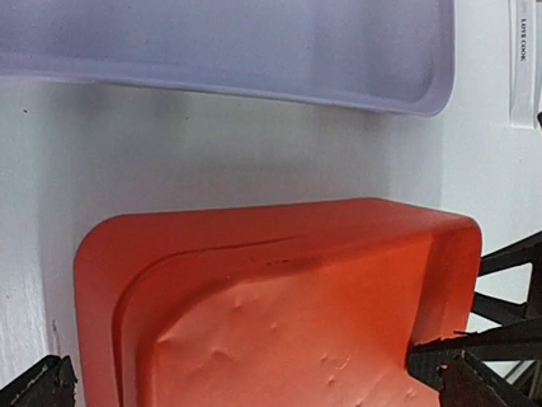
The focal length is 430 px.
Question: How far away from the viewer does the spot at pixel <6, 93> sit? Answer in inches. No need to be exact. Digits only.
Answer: 5

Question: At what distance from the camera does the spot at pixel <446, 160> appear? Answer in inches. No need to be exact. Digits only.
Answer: 11

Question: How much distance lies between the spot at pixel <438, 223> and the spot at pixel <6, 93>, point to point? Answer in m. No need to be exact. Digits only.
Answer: 0.18

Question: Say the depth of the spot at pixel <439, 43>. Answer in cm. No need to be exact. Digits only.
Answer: 26

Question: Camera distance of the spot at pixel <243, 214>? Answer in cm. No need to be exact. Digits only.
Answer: 18

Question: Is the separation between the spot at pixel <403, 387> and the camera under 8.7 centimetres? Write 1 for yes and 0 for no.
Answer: 0

